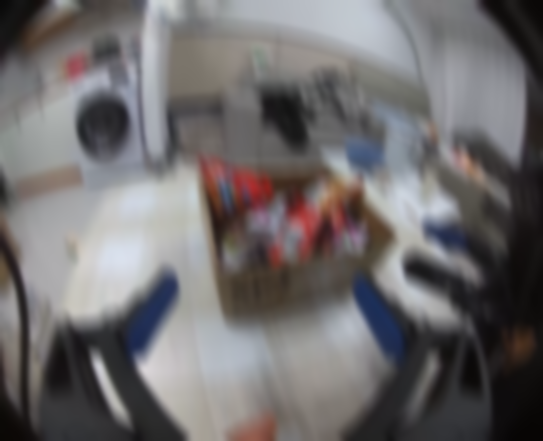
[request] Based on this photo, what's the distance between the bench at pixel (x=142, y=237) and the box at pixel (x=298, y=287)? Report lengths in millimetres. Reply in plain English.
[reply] The straight-line distance between the bench at pixel (x=142, y=237) and the box at pixel (x=298, y=287) is 345 millimetres.
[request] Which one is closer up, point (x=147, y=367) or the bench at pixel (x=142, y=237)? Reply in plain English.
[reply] Of point (x=147, y=367) and the bench at pixel (x=142, y=237), the one in front from the camera's view is point (x=147, y=367).
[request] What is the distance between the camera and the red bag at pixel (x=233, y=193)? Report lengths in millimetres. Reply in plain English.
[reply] Looking through the camera, the red bag at pixel (x=233, y=193) is about 266 millimetres away.
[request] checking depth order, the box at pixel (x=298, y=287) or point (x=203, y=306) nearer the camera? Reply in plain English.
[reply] Looking at the box at pixel (x=298, y=287) and point (x=203, y=306), what sits nearer the lens is the box at pixel (x=298, y=287).
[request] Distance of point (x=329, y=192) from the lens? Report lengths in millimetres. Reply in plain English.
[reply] Point (x=329, y=192) has a depth from the camera of 319 millimetres.
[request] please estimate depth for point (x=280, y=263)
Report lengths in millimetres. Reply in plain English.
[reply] Point (x=280, y=263) lies at roughly 200 millimetres from the camera.
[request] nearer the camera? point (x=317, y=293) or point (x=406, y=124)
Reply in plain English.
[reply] Comparing point (x=317, y=293) with point (x=406, y=124), the nearer to the camera is point (x=317, y=293).
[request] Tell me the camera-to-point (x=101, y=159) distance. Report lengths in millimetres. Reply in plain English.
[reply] Point (x=101, y=159) appears at a camera distance of 1579 millimetres.
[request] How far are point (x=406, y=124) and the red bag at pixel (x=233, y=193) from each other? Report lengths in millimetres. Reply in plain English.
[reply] distance from point (x=406, y=124) to the red bag at pixel (x=233, y=193) is roughly 3253 millimetres
